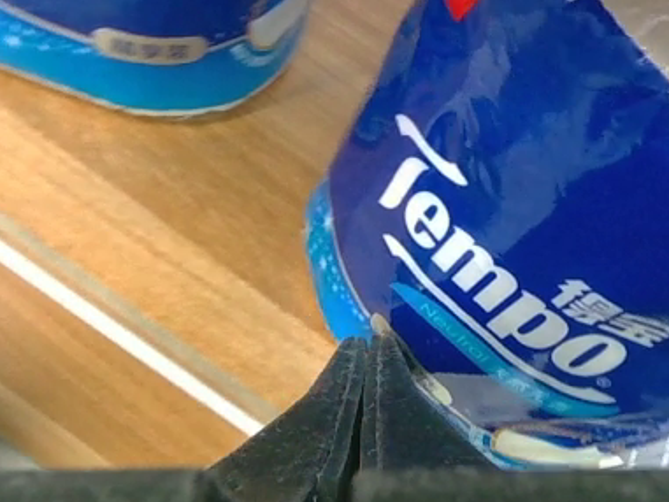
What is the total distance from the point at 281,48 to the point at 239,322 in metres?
0.075

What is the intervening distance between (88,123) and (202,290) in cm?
5.3

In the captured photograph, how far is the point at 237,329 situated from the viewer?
0.166m

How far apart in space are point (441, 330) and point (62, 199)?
9.9 centimetres

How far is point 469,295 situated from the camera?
0.376ft

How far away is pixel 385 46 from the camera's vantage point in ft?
0.743

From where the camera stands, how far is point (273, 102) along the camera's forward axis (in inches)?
7.93

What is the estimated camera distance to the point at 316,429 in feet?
0.308

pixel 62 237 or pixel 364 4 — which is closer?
pixel 62 237

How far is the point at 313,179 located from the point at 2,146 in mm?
76

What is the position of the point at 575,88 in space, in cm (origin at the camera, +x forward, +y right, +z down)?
(8.3, 3.0, -2.0)

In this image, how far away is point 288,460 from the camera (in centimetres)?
8.3

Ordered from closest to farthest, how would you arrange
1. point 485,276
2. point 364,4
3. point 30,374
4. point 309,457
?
1. point 309,457
2. point 485,276
3. point 364,4
4. point 30,374

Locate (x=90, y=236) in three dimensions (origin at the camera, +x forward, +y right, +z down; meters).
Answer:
(0.168, -0.057, -0.003)

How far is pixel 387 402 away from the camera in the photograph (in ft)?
0.339

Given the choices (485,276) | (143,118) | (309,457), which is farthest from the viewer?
(143,118)

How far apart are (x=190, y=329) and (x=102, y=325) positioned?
0.073 ft

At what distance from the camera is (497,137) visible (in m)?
0.096

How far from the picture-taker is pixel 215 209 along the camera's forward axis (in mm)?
180

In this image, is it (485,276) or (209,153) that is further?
(209,153)

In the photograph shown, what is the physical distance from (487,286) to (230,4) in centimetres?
9.1

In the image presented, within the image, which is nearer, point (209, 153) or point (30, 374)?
point (209, 153)

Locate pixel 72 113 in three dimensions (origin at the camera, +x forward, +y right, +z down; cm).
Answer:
(18.1, -6.6, -3.5)
